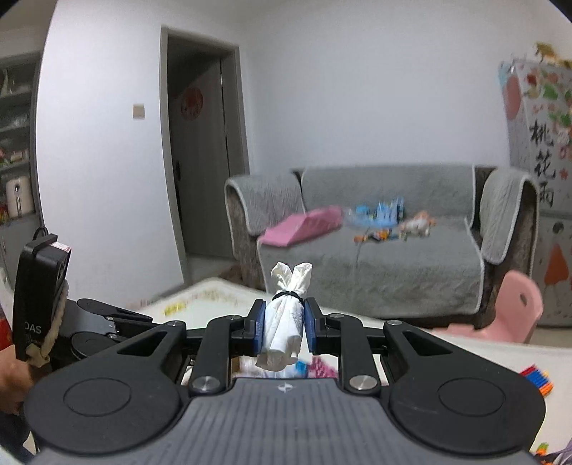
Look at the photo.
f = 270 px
Q1. Camera distance of the surface at [328, 291] (m)? A rough figure will do.
A1. approx. 1.3 meters

Q2. I'd like the distance from the camera to the surface at [262, 153]. Measure in m. A rough figure will do.
A2. approx. 2.1 meters

Q3. Which is farther from the spot the photo was taken from, the surface at [284, 179] or the surface at [462, 148]?
A3. the surface at [284, 179]

Q4. How far away does the surface at [452, 310] sit from the point where this was shot (m)? A rough figure will do.
A4. approx. 0.9 meters

Q5. Check whether the surface at [219, 255] lies at a greater depth than the surface at [404, 329]. Write 1 for yes and 0 for no.
A5. 1

Q6. Can you measure the surface at [404, 329] to the surface at [262, 153] (m)? A rough figure will do.
A6. approx. 2.2 meters

